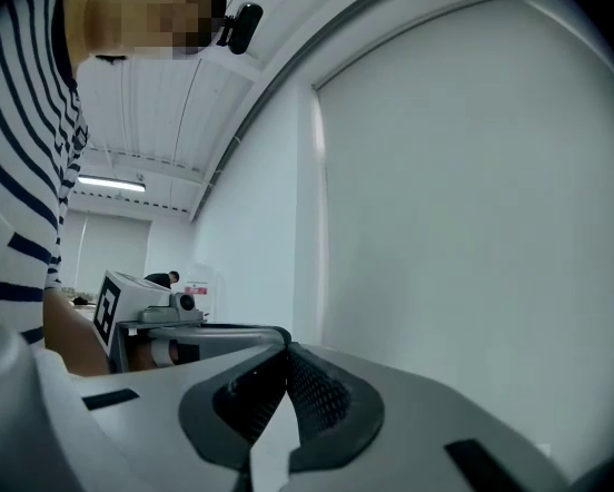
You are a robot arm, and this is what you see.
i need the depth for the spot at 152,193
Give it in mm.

2638

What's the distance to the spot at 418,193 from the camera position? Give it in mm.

503

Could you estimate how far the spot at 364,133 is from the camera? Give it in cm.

69.2

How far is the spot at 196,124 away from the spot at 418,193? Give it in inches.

89.4

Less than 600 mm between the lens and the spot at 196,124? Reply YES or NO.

NO

